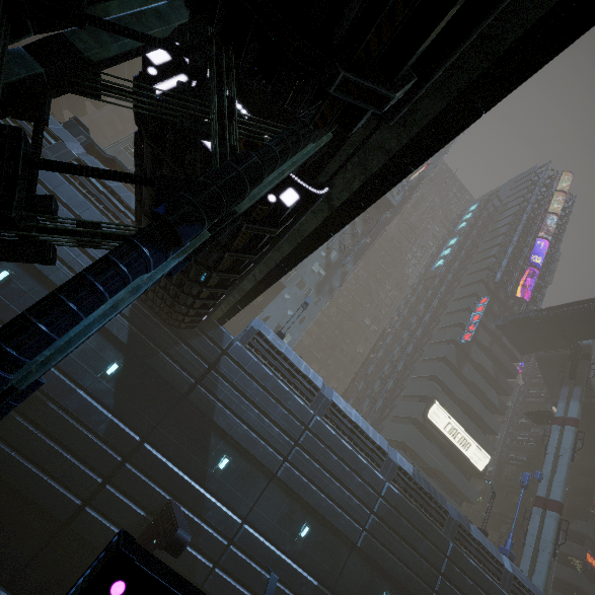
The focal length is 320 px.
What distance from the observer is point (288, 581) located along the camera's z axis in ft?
48.9

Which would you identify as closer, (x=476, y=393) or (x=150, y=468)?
(x=150, y=468)

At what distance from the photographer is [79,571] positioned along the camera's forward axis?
40.2 feet

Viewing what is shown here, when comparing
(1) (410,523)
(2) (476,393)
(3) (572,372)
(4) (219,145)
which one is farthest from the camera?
(2) (476,393)

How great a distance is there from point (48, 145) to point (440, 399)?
40217 mm

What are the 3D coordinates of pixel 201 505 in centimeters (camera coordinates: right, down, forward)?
(-423, 920, 1426)

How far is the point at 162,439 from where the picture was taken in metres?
14.5

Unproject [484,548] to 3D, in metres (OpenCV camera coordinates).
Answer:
(12.37, 16.65, 20.75)

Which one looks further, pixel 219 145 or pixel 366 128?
pixel 366 128

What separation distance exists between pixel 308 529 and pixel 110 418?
35.7 ft

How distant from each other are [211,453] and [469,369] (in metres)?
36.2

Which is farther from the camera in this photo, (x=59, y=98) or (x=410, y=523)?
(x=59, y=98)

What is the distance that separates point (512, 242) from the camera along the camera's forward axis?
1900 inches

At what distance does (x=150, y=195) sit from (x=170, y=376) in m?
10.3

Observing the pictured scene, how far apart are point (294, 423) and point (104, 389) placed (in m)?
9.03

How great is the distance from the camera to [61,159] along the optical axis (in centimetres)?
1593

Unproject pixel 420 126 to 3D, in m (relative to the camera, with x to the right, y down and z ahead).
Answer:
(1.79, -2.48, 4.71)

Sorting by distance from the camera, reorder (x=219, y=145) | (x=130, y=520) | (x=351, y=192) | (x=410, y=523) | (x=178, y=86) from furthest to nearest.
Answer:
(x=410, y=523) → (x=130, y=520) → (x=351, y=192) → (x=178, y=86) → (x=219, y=145)

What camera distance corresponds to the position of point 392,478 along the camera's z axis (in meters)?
19.1

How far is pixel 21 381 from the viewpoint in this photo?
3.04 metres

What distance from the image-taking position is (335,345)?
63.4 metres

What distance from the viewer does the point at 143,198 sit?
7.66 metres

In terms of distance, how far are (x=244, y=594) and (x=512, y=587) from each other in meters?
19.0
